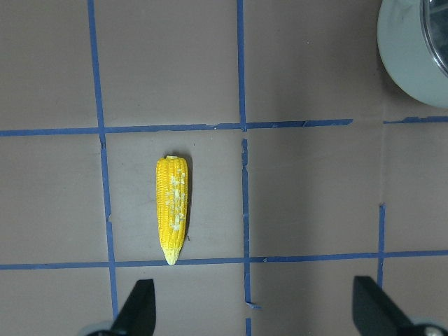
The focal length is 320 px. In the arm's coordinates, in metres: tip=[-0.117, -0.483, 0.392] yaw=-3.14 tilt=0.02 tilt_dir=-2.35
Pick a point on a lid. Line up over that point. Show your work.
Lid: at (435, 10)
Spot straight below the gripper: (231, 180)
Offset right in the image: about 0.250 m
Offset up in the image: about 0.224 m
Image right, in the arm's axes = (cos(yaw), sin(yaw)) = (cos(-3.14), sin(-3.14)) = (-1.000, -0.002)
Image up, in the arm's axes = (-sin(yaw), cos(yaw)) = (0.002, -1.000)
Move = offset right * image right + offset up * image up = 0.250 * (-1.000, -0.002) + 0.224 * (0.002, -1.000) = (-0.250, -0.225) m
New position = tip + move = (-0.117, -0.483) + (-0.250, -0.225) = (-0.367, -0.708) m
Length of the move = sqrt((-0.250)^2 + (-0.225)^2) = 0.336 m
Lined up before the move (within 0.02 m)? 0.336 >= 0.02, so no
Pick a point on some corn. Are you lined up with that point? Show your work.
Corn: at (171, 171)
Spot straight below the gripper: (231, 180)
Offset right in the image: about -0.093 m
Offset up in the image: about 0.024 m
Image right, in the arm's axes = (cos(yaw), sin(yaw)) = (cos(-3.14), sin(-3.14)) = (-1.000, -0.002)
Image up, in the arm's axes = (-sin(yaw), cos(yaw)) = (0.002, -1.000)
Move = offset right * image right + offset up * image up = -0.093 * (-1.000, -0.002) + 0.024 * (0.002, -1.000) = (0.093, -0.024) m
New position = tip + move = (-0.117, -0.483) + (0.093, -0.024) = (-0.024, -0.507) m
Length of the move = sqrt(0.093^2 + (-0.024)^2) = 0.096 m
Lined up (within 0.02 m)? 0.096 >= 0.02, so no
